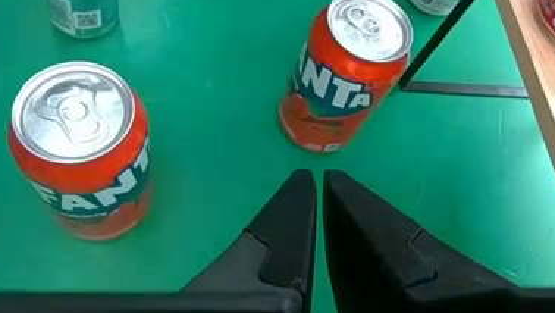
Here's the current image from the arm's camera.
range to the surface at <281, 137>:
14.8 inches.
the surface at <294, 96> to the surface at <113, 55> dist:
6.1 inches.
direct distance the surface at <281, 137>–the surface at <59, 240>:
6.8 inches.
